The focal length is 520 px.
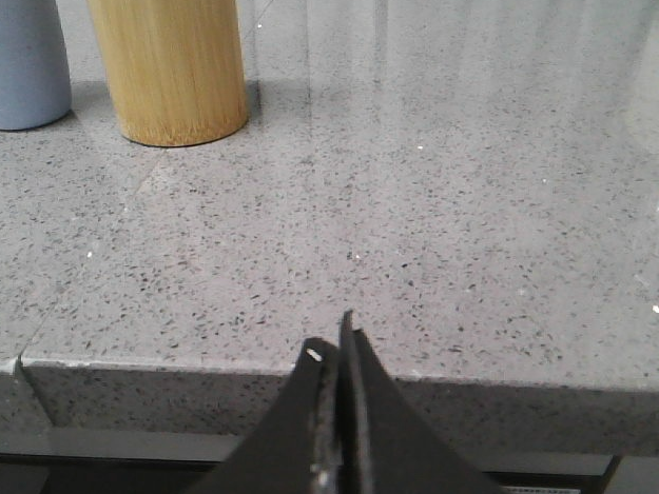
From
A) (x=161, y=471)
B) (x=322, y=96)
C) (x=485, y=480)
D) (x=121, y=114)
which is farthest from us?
(x=322, y=96)

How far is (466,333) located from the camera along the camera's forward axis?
0.184 metres

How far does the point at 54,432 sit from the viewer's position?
0.637ft

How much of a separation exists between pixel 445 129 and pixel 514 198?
0.277ft

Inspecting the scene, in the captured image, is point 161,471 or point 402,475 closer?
point 402,475

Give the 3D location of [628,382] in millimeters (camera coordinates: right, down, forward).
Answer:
(94, 42, 166)

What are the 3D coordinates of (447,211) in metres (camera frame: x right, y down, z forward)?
(0.056, -0.017, 0.246)

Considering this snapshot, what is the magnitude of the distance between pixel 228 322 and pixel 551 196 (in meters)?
0.167

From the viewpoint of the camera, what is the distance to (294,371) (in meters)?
0.096

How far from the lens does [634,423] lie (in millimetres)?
171

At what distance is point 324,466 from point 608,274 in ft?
0.581

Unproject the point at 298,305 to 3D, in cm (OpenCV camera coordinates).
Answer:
(-1.2, 2.2, 19.6)

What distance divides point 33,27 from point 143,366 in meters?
0.235

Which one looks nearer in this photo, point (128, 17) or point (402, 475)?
point (402, 475)

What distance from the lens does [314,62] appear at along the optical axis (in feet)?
1.411

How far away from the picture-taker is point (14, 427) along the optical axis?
0.626 ft

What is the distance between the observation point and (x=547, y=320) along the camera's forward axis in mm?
187

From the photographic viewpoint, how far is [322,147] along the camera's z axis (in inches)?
11.93

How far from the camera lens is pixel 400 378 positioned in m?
0.169

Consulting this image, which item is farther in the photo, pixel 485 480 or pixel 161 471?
pixel 161 471

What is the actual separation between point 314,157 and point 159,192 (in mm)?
86

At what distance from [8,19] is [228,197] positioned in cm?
16.6

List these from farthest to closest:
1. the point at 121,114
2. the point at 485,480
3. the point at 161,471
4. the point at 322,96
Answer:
1. the point at 322,96
2. the point at 121,114
3. the point at 161,471
4. the point at 485,480
